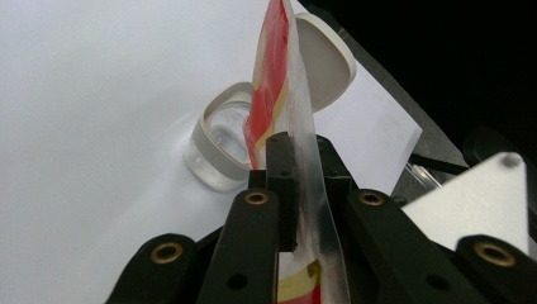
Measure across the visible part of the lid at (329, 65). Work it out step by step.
Actual span ~ 6.2 cm
Endpoints: (319, 18), (336, 98)
Apparent span = sqrt((336 - 319)**2 + (98 - 18)**2) = 82 px
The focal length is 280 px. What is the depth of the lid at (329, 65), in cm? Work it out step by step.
Distance from the camera = focal length * actual span / apparent span = 280 * 6.2 / 82 = 21.2 cm
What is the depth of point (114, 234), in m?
0.259
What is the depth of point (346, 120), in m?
0.421
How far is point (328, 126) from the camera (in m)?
0.404
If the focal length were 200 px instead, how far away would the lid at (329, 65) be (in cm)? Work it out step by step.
Distance from the camera = focal length * actual span / apparent span = 200 * 6.2 / 82 = 15.1 cm
